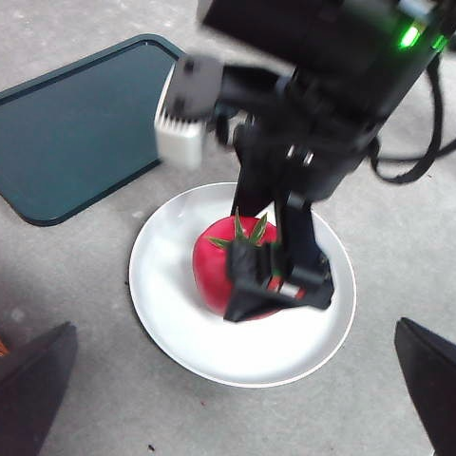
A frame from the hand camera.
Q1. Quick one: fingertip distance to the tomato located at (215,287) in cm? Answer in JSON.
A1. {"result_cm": 17.8}

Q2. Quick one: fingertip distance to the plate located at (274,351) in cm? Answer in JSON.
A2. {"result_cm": 22.0}

